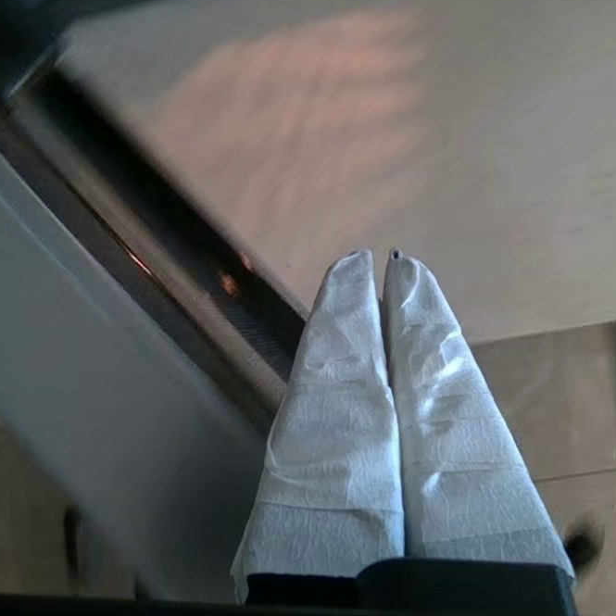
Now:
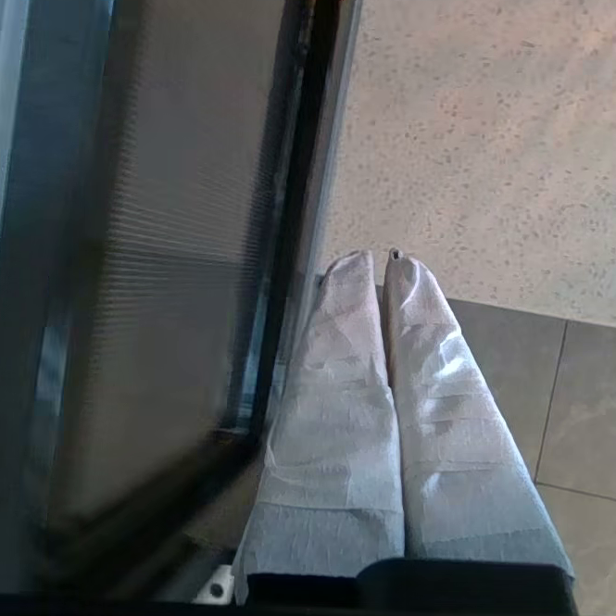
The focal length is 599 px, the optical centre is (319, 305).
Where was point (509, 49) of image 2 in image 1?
[221, 153]
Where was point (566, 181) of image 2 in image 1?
[306, 246]
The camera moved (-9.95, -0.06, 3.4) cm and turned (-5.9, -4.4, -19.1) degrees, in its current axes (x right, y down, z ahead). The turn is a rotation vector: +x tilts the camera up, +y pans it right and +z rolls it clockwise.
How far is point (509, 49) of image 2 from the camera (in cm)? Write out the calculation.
Match in image 1: (221, 153)
Lens distortion: small
Without the rotation = (221, 153) rotated by (5.9, 4.4, 19.1) degrees = (331, 71)
Parallax in x = 331 − 509 = -178 px
Pixels from centre = 331 − 319 = 12 px
Depth = (focal length × move right − pixels from centre × move ahead) / parallax = (599 × (-9.95) − 12 × 3.4) / (-178) = (-5960.05 − 40.8) / (-178) = -6000.85 / (-178) = 33.7 cm
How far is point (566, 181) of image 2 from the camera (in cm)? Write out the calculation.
Match in image 1: (306, 246)
Lens distortion: small
Without the rotation = (306, 246) rotated by (5.9, 4.4, 19.1) degrees = (382, 190)
Parallax in x = 382 − 566 = -184 px
Pixels from centre = 382 − 319 = 63 px
Depth = (focal length × move right − pixels from centre × move ahead) / parallax = (599 × (-9.95) − 63 × 3.4) / (-184) = (-5960.05 − 214.2) / (-184) = -6174.25 / (-184) = 33.6 cm
